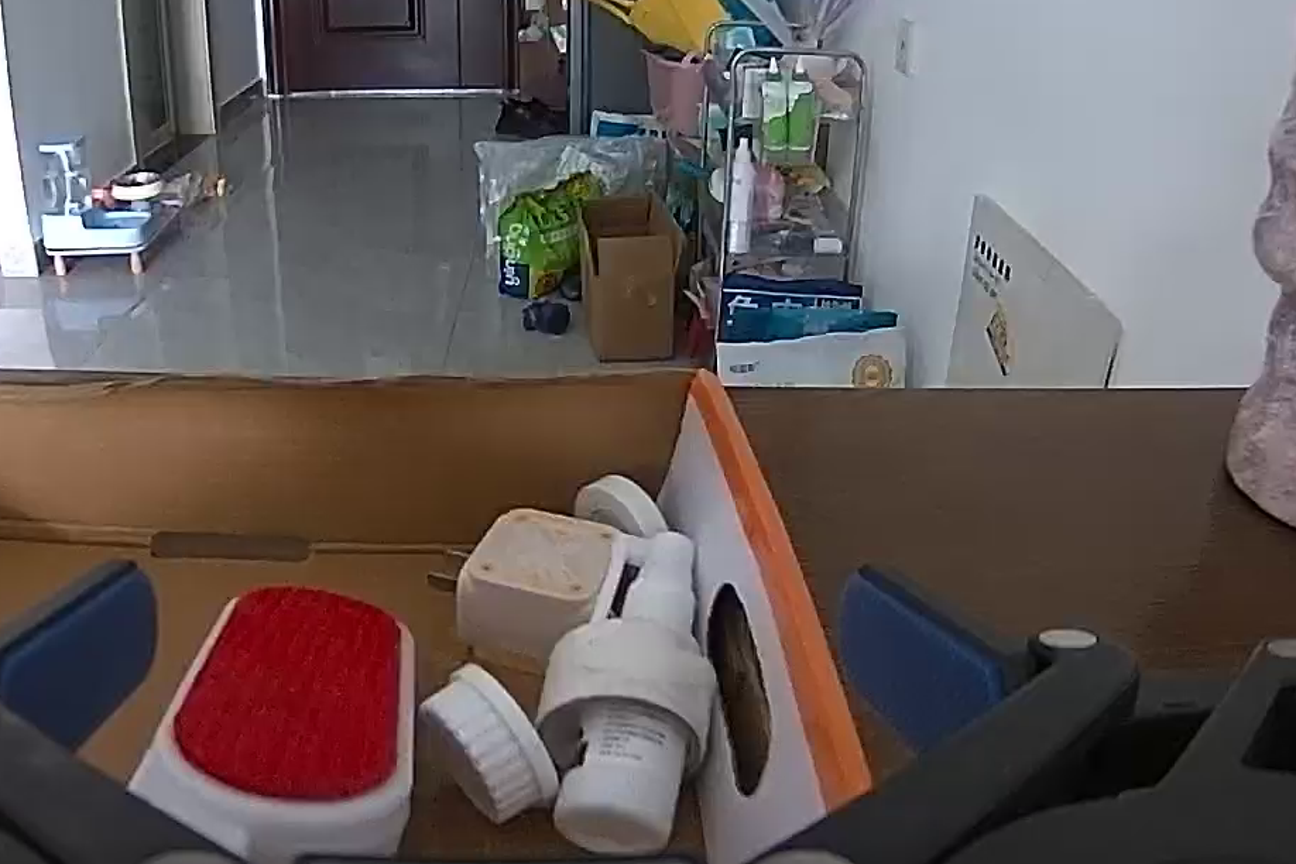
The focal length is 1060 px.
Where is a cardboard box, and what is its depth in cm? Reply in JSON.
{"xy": [630, 280], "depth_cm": 213.1}
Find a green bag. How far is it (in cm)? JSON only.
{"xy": [549, 230], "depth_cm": 244.7}
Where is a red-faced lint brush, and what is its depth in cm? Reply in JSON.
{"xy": [288, 717], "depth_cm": 21.0}
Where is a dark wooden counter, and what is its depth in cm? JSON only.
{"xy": [1065, 506], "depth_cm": 37.4}
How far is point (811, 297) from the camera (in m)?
1.825
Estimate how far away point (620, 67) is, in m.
2.816
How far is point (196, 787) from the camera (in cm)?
17.9
